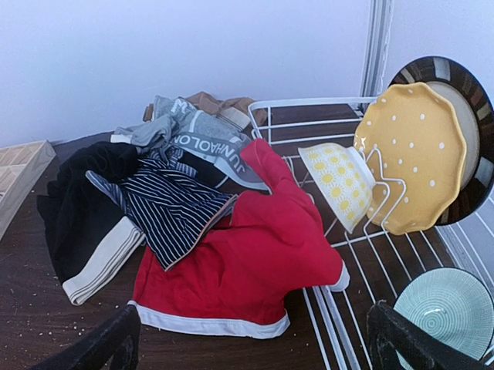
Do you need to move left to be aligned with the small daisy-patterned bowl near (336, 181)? No
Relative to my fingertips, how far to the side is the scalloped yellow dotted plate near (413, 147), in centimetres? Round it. Right 20 centimeters
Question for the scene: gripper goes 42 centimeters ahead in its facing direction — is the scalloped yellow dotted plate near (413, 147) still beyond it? No
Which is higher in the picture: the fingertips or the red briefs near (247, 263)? The red briefs near (247, 263)
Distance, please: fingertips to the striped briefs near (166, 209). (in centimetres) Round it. 27 centimeters
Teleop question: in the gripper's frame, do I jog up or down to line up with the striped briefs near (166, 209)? Down
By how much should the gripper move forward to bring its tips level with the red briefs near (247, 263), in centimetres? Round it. 11 centimeters
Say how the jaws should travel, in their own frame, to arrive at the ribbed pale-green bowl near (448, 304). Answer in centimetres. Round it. Right 20 centimeters, down 11 centimeters and forward 7 centimeters
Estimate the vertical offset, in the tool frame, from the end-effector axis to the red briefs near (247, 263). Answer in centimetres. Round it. Down 6 centimeters
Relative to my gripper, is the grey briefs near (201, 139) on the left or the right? Left
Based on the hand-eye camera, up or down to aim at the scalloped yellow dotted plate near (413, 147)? Up
